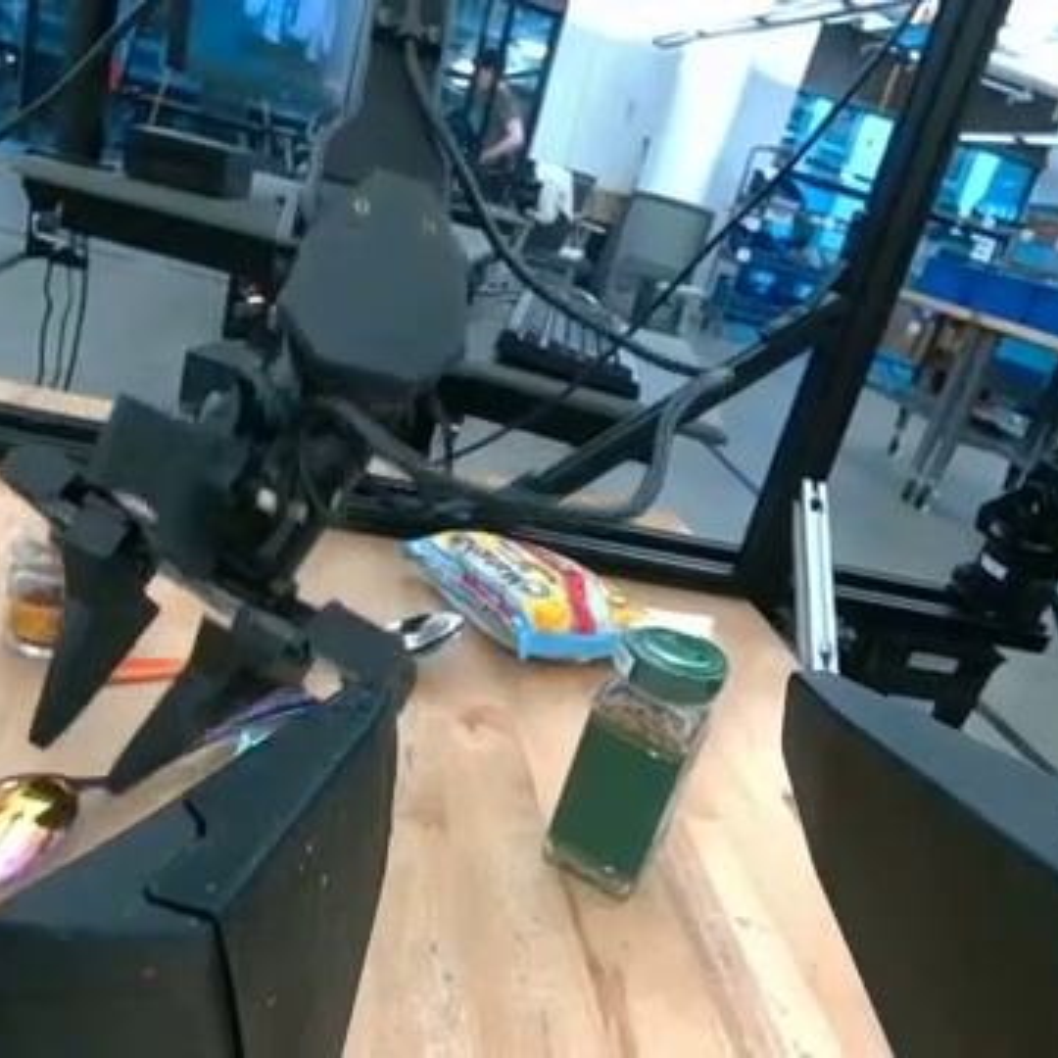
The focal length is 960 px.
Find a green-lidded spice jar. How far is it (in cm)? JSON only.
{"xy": [648, 721], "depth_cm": 36.8}
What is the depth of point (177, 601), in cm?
51.8
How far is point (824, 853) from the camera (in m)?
0.096
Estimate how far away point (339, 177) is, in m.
0.391
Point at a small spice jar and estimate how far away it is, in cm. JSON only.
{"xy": [33, 583], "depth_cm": 43.1}
